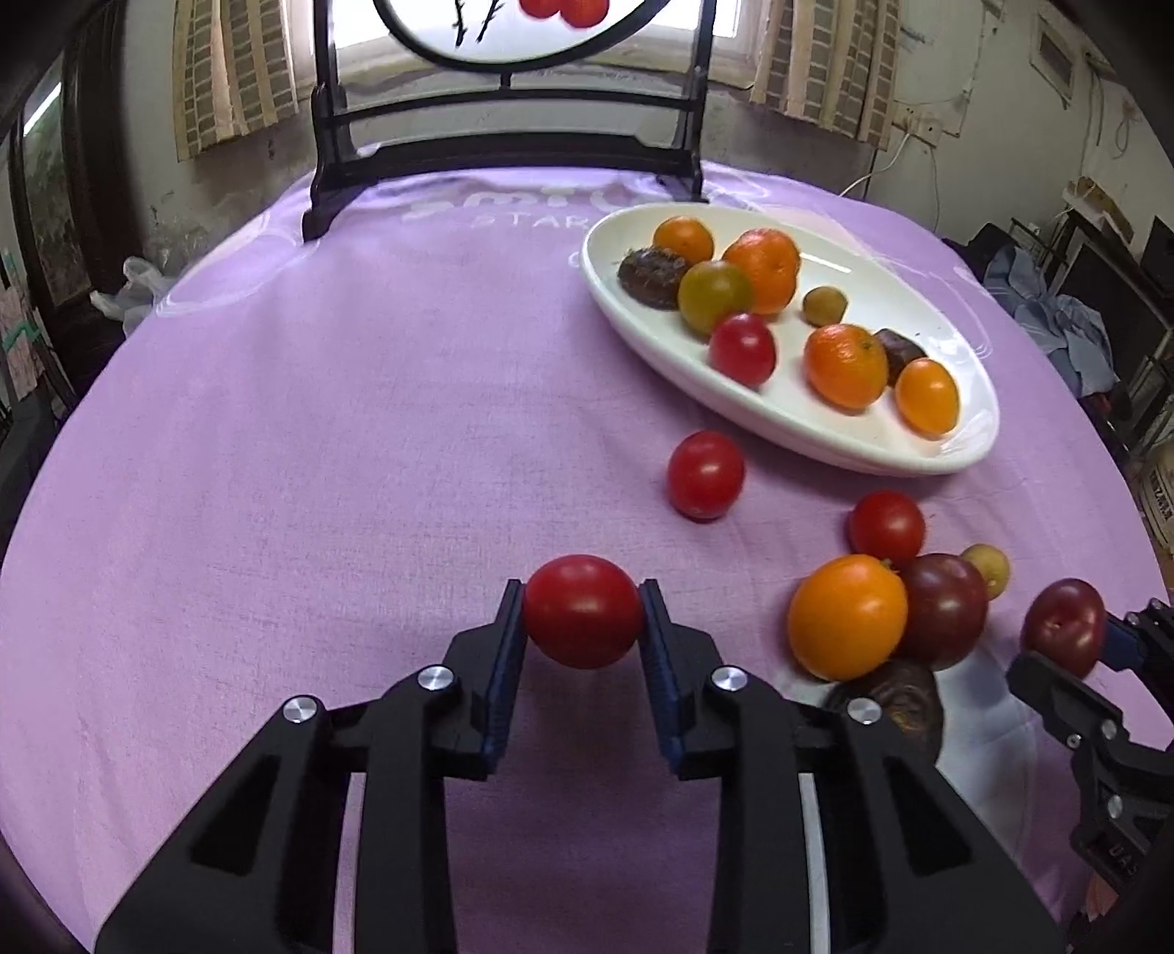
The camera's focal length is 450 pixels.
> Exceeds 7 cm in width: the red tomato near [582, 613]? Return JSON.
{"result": false}
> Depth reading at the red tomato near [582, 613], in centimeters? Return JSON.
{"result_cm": 10.2}
